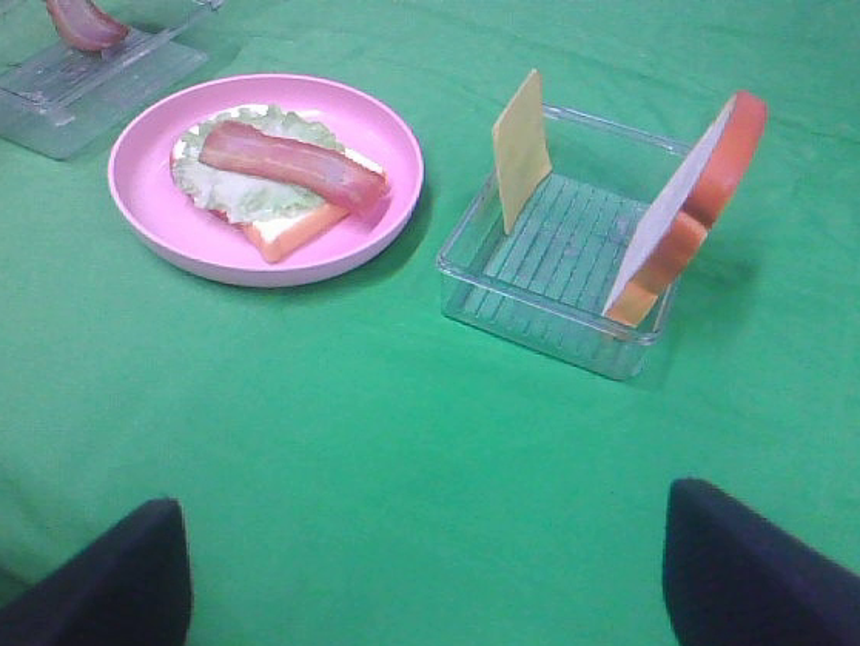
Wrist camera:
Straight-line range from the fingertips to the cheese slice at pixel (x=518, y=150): 43.2 centimeters.
